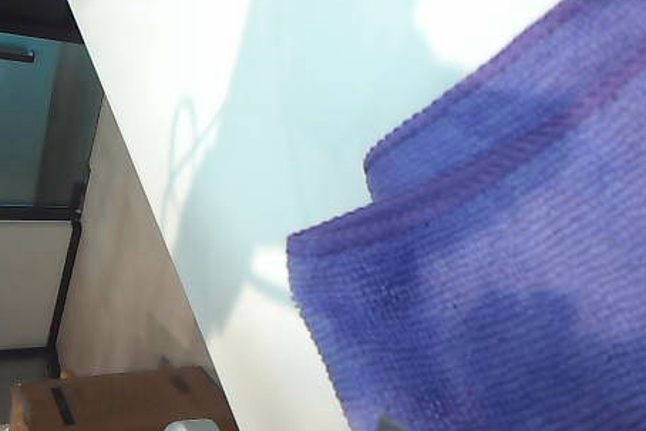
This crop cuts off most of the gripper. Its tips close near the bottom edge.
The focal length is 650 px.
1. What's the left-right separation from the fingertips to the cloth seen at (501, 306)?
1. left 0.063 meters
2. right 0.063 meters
2.
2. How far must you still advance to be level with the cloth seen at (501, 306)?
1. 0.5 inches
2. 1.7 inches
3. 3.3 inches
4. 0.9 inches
2.
